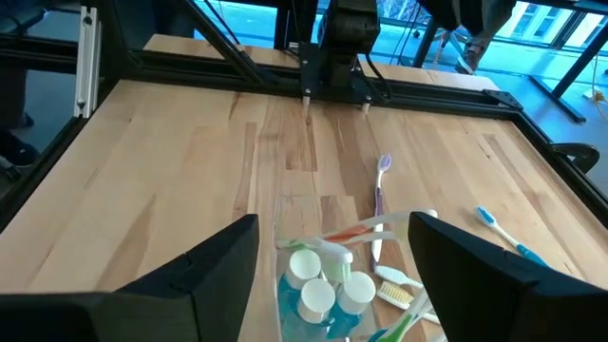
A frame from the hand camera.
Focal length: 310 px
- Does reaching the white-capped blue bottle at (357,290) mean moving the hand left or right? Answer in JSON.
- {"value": "right"}
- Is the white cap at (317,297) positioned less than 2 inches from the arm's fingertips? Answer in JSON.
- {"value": false}
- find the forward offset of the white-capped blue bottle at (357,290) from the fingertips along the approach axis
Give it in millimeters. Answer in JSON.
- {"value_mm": 68}
